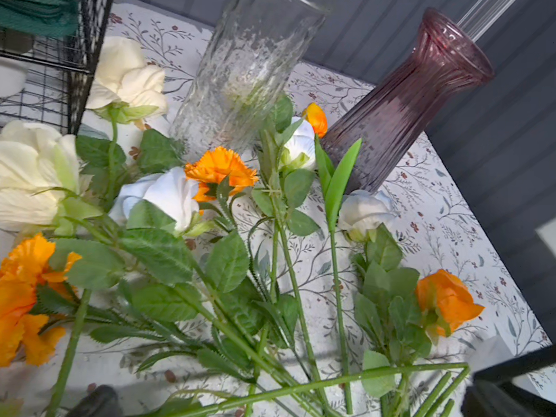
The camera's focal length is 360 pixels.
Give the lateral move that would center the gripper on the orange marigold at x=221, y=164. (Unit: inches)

That's 2.5 inches left.

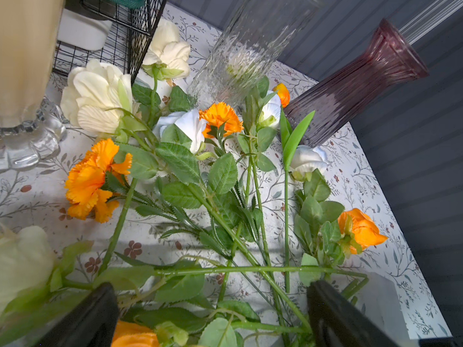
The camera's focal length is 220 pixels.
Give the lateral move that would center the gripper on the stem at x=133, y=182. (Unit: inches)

That's 3.0 inches left.

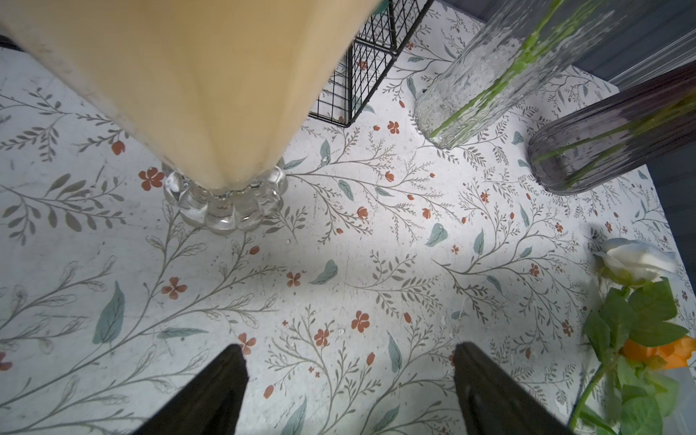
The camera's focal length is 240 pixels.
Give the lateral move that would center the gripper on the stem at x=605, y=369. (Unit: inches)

That's 11.4 inches right.

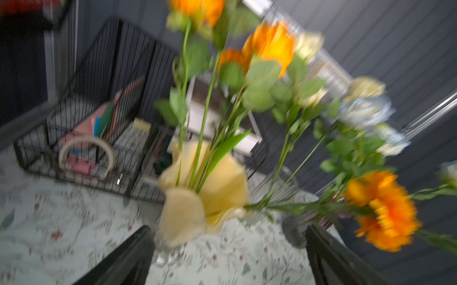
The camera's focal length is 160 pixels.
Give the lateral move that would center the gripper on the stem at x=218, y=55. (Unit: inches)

That's 0.6 inches left.

